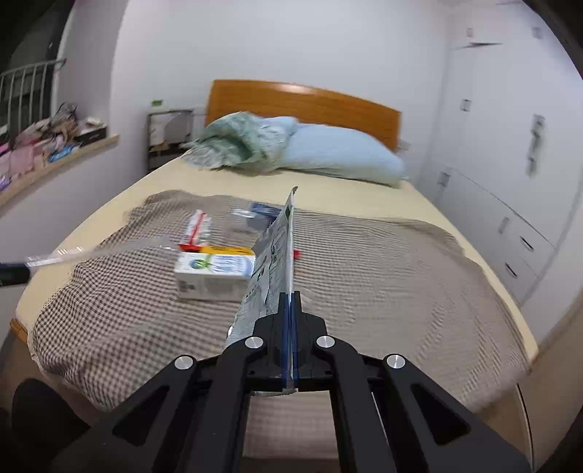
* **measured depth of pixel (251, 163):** 1092 mm
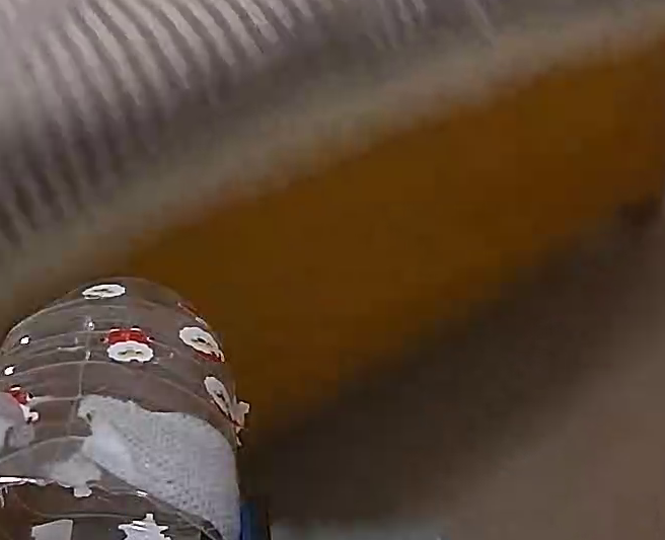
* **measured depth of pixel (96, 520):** 99 mm
